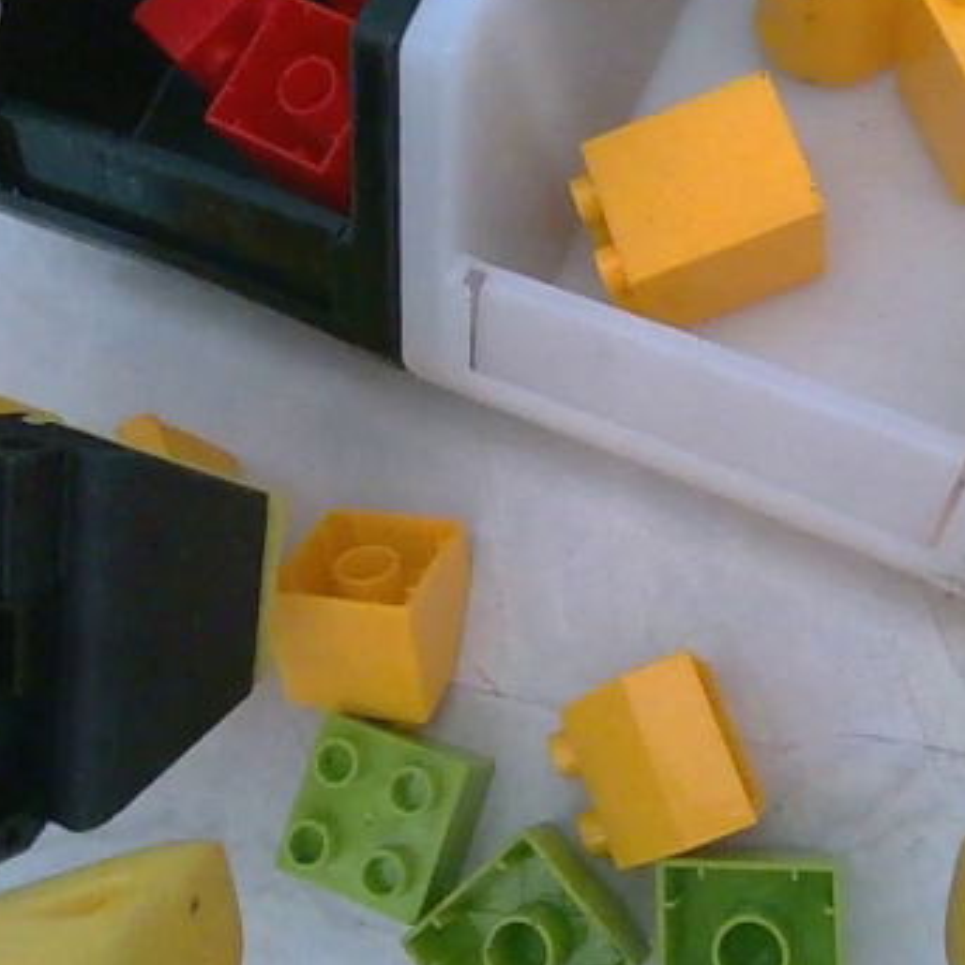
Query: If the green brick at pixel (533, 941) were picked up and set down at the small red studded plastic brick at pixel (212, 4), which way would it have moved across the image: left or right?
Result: left
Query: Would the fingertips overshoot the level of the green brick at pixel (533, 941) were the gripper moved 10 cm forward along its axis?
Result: yes
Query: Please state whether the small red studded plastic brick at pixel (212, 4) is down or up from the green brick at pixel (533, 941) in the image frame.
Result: up
